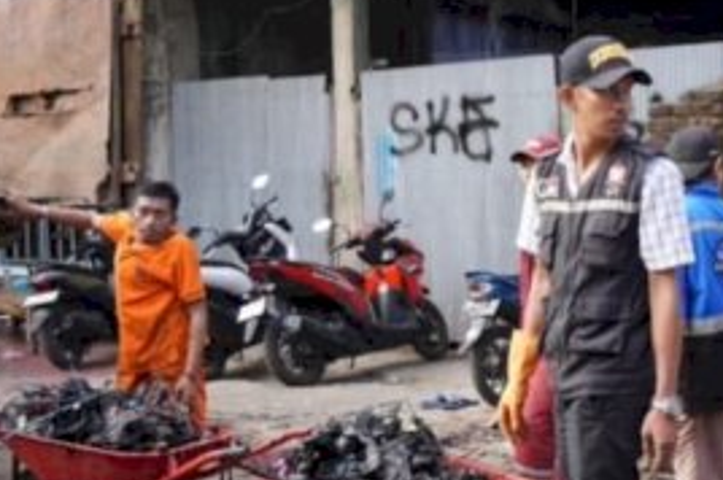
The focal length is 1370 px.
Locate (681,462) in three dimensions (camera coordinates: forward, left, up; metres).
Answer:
(5.11, -1.21, -0.84)

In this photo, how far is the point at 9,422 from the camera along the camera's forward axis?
592 cm

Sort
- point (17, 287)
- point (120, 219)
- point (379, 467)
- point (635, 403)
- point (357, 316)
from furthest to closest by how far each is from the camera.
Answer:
point (17, 287) > point (357, 316) > point (120, 219) > point (379, 467) > point (635, 403)

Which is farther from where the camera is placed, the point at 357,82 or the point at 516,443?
the point at 357,82

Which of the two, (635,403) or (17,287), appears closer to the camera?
(635,403)

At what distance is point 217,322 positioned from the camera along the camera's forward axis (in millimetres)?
10229

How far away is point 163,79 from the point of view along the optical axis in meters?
12.9

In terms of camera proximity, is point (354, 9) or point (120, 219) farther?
point (354, 9)

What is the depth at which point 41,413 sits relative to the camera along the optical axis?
5.97m

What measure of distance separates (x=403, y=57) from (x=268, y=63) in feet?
4.74

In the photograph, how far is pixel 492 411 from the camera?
29.2 ft

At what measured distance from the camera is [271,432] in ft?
28.2

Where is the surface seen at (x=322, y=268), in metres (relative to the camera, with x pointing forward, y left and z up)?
(10.42, 0.29, -0.22)

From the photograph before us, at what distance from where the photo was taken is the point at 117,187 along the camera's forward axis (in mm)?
10456

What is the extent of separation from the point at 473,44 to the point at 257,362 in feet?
16.2

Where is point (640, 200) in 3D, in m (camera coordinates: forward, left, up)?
(3.90, -0.80, 0.11)

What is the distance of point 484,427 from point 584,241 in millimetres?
4672

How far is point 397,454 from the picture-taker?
189 inches

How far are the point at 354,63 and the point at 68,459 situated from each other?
22.3 feet

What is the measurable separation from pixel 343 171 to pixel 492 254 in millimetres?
1601

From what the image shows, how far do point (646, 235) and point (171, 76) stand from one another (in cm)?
956

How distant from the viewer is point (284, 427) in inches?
344

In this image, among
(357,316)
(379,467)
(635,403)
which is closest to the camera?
(635,403)
